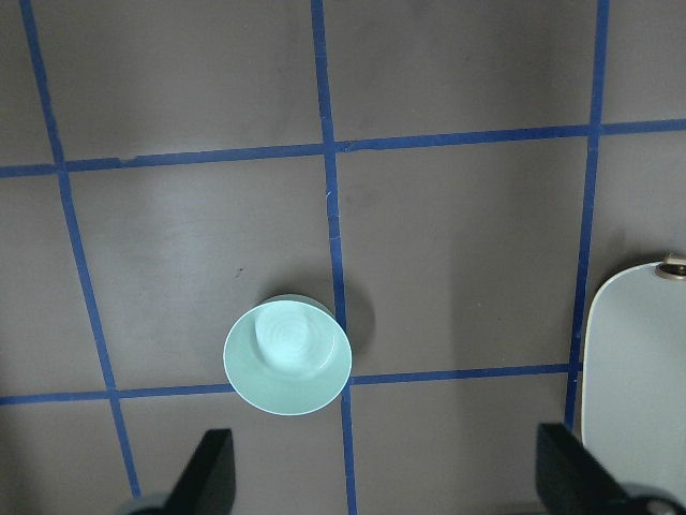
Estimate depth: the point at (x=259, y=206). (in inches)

18.2 in

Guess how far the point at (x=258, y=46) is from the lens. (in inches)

16.6 in

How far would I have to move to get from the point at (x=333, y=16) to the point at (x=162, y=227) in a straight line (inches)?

9.6 in

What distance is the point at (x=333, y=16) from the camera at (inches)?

16.3 in

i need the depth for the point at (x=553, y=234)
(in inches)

18.5 in

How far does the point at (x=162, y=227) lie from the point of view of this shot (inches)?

18.5 in

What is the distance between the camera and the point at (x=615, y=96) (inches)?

17.0 in

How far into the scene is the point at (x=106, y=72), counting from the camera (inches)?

16.8 in

